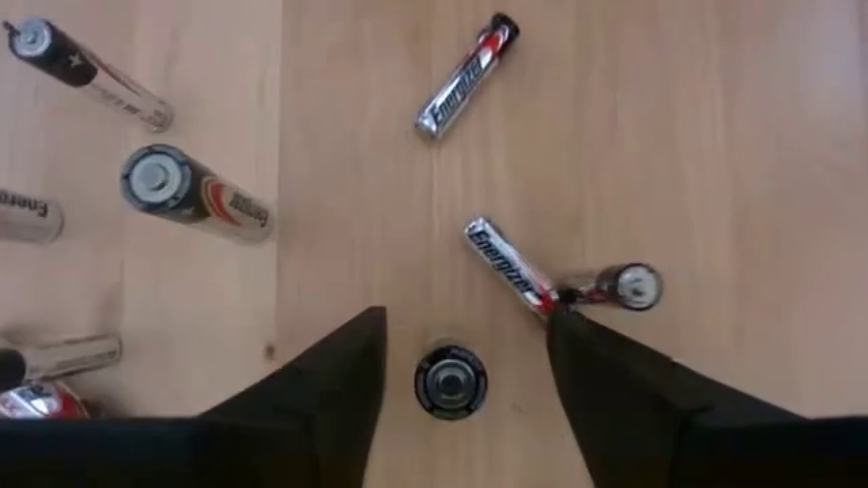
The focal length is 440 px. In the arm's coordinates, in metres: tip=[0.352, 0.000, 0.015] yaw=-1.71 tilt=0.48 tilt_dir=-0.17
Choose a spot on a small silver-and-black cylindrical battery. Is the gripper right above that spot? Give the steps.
Small silver-and-black cylindrical battery: at (450, 380)
Spot straight below the gripper: (469, 321)
Gap right in the image: about -0.006 m
Gap up in the image: about -0.016 m
Image right, in the arm's axes = (cos(yaw), sin(yaw)) = (cos(-1.71), sin(-1.71)) = (-0.139, -0.990)
Image up, in the arm's axes = (-sin(yaw), cos(yaw)) = (0.990, -0.139)
Move = gap right * image right + gap up * image up = -0.006 * (-0.139, -0.990) + (-0.016) * (0.990, -0.139) = (-0.015, 0.008) m
Goal = tip + move = (0.352, 0.000) + (-0.015, 0.008) = (0.337, 0.008) m
Distance to move = sqrt((-0.015)^2 + 0.008^2) = 0.017 m
Lined up (within 0.02 m)? 0.017 < 0.02, so yes
